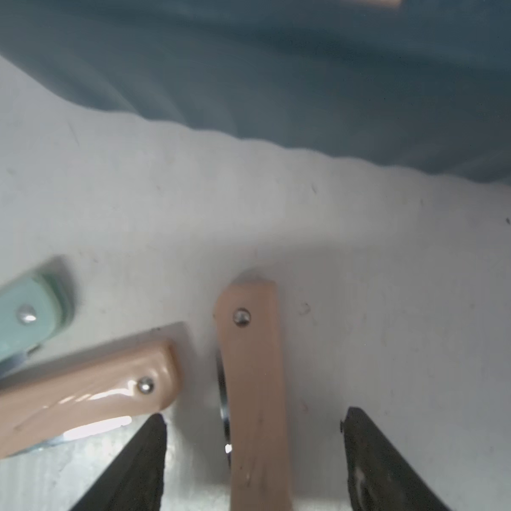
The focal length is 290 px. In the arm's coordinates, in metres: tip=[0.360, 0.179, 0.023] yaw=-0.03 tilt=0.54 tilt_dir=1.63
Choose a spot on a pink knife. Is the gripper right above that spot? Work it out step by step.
Pink knife: at (250, 354)
Going straight down, the gripper lands at: (242, 428)
Error right in the image ~ 0.002 m
Error up in the image ~ 0.022 m
Image right, in the arm's axes = (cos(yaw), sin(yaw)) = (cos(-0.03), sin(-0.03)) = (1.000, -0.030)
Image up, in the arm's axes = (-sin(yaw), cos(yaw)) = (0.030, 1.000)
Move = error right * image right + error up * image up = 0.002 * (1.000, -0.030) + 0.022 * (0.030, 1.000) = (0.003, 0.022) m
New position = tip + move = (0.360, 0.179) + (0.003, 0.022) = (0.363, 0.201) m
Length of the move = sqrt(0.003**2 + 0.022**2) = 0.022 m
Lined up (within 0.02 m)? 0.022 >= 0.02, so no
